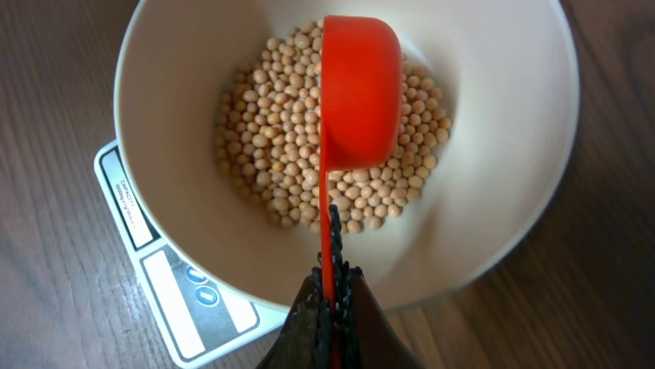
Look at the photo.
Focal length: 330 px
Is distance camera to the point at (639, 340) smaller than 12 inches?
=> Yes
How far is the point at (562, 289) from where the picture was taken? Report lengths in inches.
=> I'd estimate 7.8 inches.
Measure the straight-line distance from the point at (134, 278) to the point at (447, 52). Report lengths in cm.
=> About 23.1 centimeters.
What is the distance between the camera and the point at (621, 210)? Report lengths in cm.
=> 20.2 centimeters or so.
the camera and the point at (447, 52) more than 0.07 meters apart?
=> Yes
